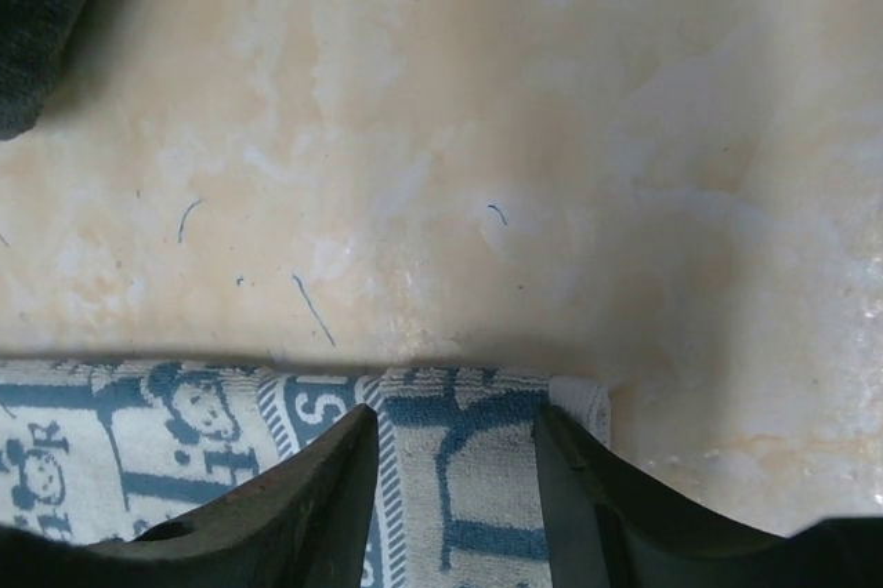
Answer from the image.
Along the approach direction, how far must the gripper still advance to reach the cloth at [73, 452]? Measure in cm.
Something like 3.6 centimeters.
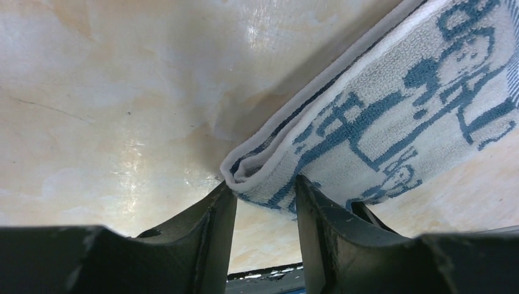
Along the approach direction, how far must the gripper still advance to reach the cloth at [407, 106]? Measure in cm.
Something like 1.6 centimeters.
